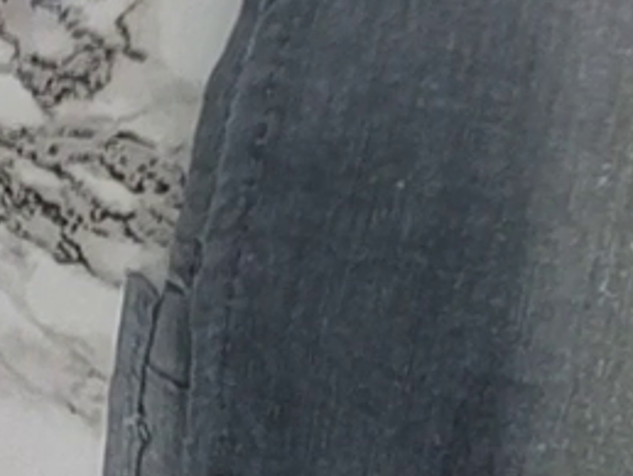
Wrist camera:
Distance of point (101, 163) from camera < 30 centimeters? yep
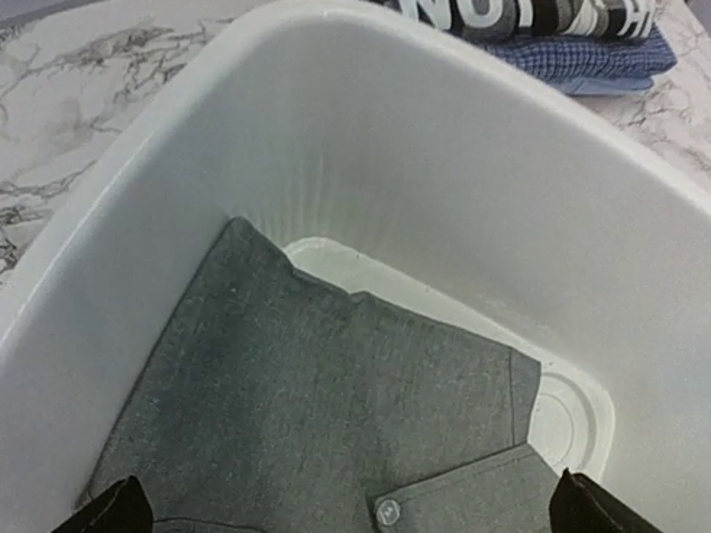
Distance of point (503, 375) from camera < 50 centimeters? yep
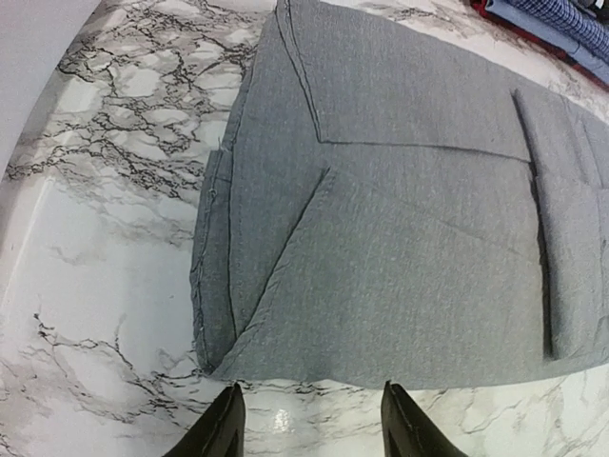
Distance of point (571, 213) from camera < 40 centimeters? yep
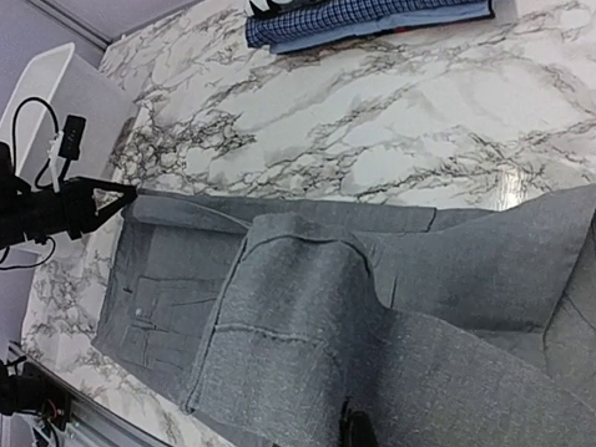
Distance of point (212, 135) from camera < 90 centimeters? yep
